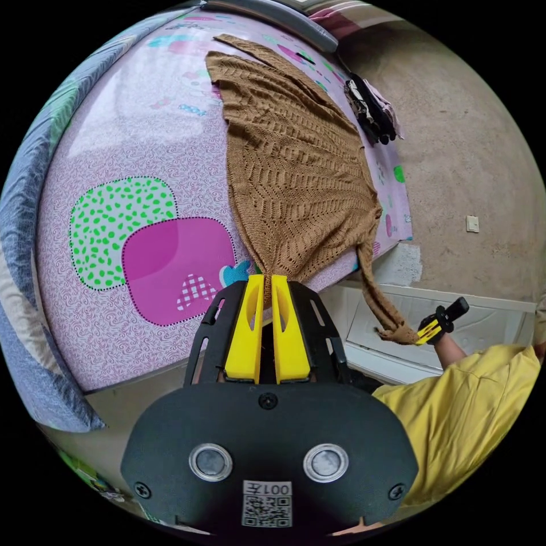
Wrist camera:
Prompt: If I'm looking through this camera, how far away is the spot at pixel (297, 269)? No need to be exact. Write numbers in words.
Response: Twenty-six centimetres.

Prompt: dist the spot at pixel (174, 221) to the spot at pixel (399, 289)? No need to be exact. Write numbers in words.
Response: One hundred forty-one centimetres.

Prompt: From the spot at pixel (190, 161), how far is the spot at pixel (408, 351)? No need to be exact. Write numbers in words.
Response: Two hundred twenty centimetres.

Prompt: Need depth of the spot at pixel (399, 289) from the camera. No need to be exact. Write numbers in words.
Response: One hundred two centimetres.

